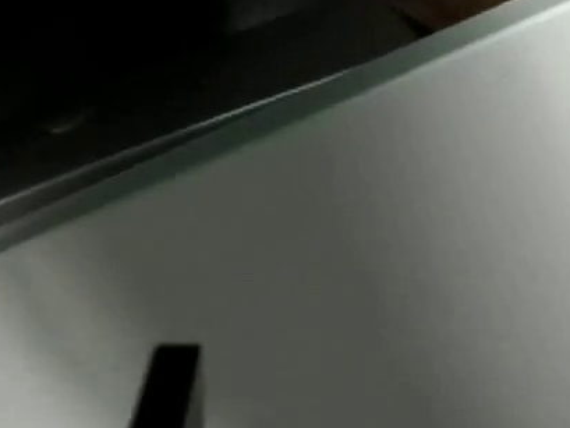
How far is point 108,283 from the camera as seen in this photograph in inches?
14.02

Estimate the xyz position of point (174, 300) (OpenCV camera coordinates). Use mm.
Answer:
(-39, 31, 361)

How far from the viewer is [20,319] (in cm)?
35.6

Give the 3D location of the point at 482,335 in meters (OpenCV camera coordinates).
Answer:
(0.074, 0.045, 0.379)

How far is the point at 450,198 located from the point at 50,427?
0.166 meters

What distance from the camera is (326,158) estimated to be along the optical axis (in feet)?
1.150

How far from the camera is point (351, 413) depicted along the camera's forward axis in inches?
15.11

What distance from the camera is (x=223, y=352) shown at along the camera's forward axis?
0.370 metres

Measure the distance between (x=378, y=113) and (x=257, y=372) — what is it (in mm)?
105

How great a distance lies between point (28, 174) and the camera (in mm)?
394

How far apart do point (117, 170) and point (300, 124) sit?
0.069 meters

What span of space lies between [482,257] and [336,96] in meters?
0.080

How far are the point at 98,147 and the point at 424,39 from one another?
0.128 m

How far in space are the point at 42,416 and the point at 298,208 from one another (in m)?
0.120

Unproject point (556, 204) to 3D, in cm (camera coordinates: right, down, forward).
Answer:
(9.7, -0.3, 36.6)

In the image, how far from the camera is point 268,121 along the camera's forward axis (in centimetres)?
35.3

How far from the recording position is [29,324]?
35.7 cm

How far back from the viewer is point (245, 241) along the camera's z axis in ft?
1.173
